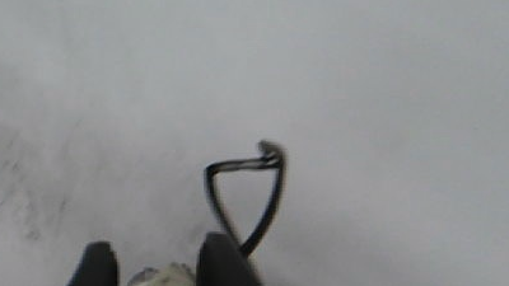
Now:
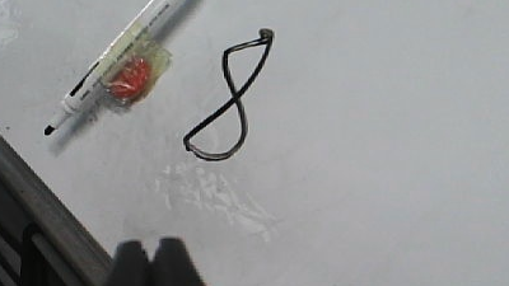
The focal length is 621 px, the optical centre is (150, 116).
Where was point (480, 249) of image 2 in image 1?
out of view
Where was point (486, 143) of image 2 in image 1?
out of view
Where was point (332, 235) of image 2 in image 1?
out of view
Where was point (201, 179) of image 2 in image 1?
out of view
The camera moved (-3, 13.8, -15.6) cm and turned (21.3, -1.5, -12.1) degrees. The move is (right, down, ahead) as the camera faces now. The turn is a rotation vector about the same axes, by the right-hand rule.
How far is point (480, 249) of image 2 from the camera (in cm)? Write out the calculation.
In image 1: out of view, so can't triangulate
Depth ≈ 24.8 cm
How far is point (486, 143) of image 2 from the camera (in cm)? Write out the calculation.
In image 1: out of view, so can't triangulate
Depth ≈ 25.9 cm
